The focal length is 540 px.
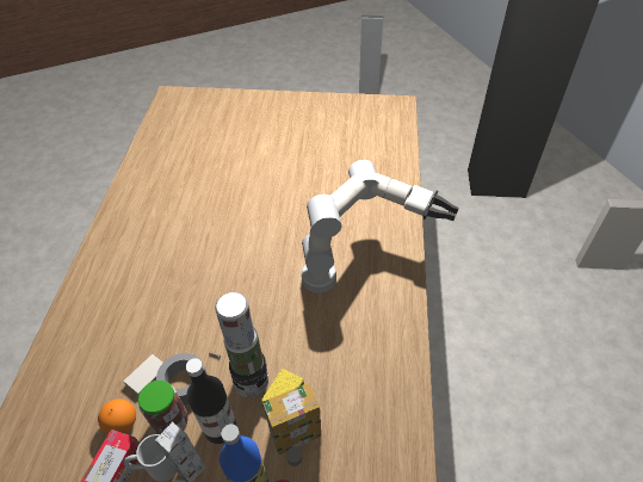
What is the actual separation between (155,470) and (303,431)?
31.5cm

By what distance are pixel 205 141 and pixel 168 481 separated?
1176mm

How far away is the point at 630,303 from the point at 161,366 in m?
2.21

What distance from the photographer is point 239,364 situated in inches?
46.52

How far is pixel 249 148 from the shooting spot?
1919 mm

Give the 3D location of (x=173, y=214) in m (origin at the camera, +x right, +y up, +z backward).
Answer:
(-0.466, 0.085, -1.713)

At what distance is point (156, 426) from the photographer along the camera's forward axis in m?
1.19

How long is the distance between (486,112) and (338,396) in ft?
6.38

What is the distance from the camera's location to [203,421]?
3.725 feet

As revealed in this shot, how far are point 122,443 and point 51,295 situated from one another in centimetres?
170.3

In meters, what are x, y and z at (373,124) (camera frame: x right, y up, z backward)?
(0.196, 0.434, -1.998)

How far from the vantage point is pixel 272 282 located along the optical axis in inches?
60.12

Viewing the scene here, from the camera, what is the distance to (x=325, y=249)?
1.39 meters

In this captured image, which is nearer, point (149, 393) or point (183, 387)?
point (149, 393)

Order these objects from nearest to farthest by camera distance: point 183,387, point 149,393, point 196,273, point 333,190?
point 149,393
point 183,387
point 196,273
point 333,190

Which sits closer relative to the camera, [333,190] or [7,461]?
[7,461]

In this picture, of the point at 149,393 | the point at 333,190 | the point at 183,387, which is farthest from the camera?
the point at 333,190

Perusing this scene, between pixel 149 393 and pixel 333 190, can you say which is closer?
pixel 149 393

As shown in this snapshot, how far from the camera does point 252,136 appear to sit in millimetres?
1964

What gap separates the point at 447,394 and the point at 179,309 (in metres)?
1.27

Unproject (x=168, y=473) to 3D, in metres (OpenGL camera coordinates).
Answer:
(-0.327, -0.498, -1.158)

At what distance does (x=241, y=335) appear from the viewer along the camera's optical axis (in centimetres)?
110.4

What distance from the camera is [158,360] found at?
134.7 centimetres
